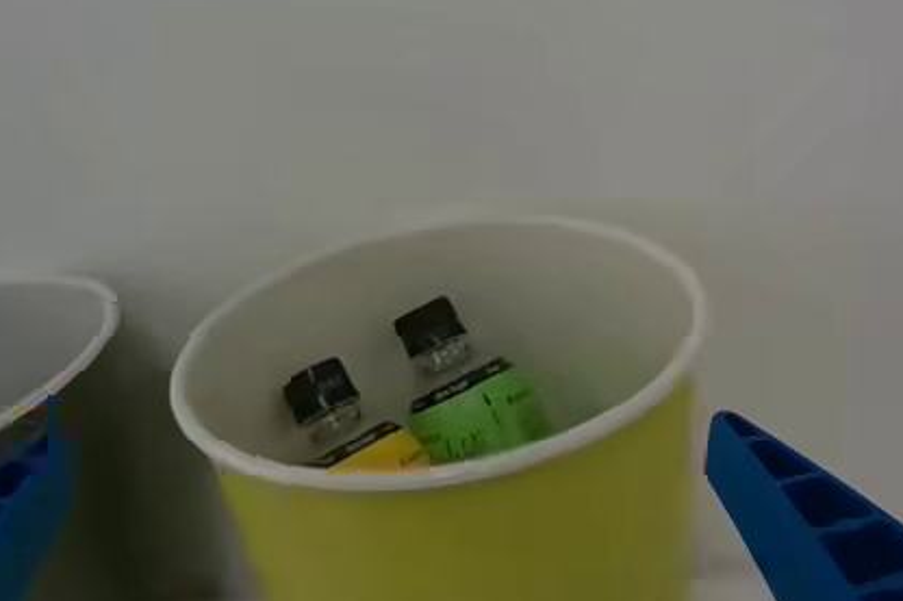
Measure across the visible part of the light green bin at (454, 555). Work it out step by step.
Real size ≈ 16.7 cm
Edge pixels: (248, 555), (691, 555)
Apparent size = 691 - 248 = 443 px
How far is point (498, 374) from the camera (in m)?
0.380
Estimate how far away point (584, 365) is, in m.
0.406
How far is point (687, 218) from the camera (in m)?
0.414
